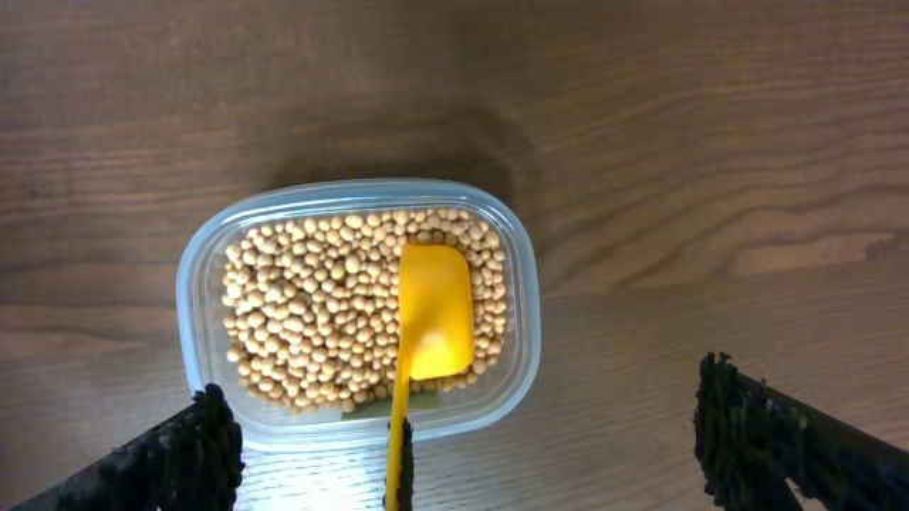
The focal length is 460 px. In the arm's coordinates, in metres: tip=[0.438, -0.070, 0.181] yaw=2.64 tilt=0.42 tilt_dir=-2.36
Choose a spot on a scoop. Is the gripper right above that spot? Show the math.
Scoop: at (433, 286)
Where the gripper would land: (419, 325)
Gap right in the picture ≈ 0.007 m
Gap up in the picture ≈ 0.016 m
Picture right, in the arm's axes = (cos(yaw), sin(yaw)) = (cos(2.64), sin(2.64)) = (-0.877, 0.481)
Picture up, in the arm's axes = (-sin(yaw), cos(yaw)) = (-0.481, -0.877)
Move = gap right · picture right + gap up · picture up = 0.007 · (-0.877, 0.481) + 0.016 · (-0.481, -0.877) = (-0.014, -0.011) m
Target = tip + move = (0.438, -0.070) + (-0.014, -0.011) = (0.424, -0.081) m
Length of the move = √((-0.014)² + (-0.011)²) = 0.018 m
Lined up (within 0.02 m)? 0.018 < 0.02, so yes
